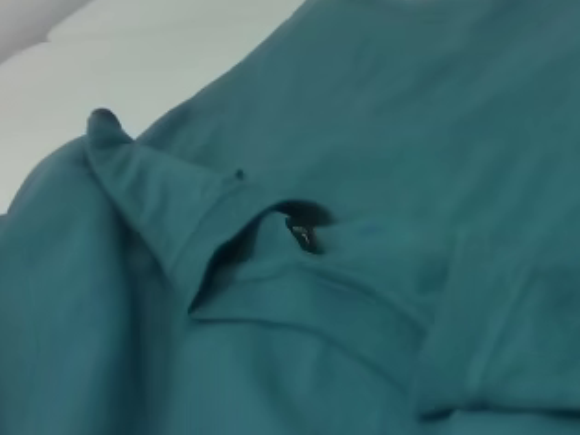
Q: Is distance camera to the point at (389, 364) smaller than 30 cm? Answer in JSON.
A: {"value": false}
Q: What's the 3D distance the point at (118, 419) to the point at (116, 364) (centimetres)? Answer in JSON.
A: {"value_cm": 2.6}
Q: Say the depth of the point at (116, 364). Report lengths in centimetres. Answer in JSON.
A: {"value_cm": 42.2}
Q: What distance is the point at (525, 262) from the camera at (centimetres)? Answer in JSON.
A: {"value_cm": 38.5}
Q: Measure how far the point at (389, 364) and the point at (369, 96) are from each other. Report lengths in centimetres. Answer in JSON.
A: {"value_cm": 24.1}
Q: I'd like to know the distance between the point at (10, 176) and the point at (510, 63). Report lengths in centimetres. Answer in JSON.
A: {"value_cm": 35.8}
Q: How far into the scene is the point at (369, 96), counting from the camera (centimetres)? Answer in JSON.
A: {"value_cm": 58.5}
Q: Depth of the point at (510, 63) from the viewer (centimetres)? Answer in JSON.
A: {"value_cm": 54.0}
